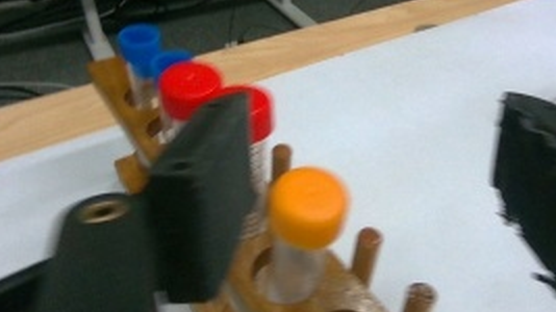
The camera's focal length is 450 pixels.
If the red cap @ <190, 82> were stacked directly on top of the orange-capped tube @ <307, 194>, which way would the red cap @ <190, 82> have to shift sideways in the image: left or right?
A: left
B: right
B
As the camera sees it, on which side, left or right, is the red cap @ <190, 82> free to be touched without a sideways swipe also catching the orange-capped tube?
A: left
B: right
A
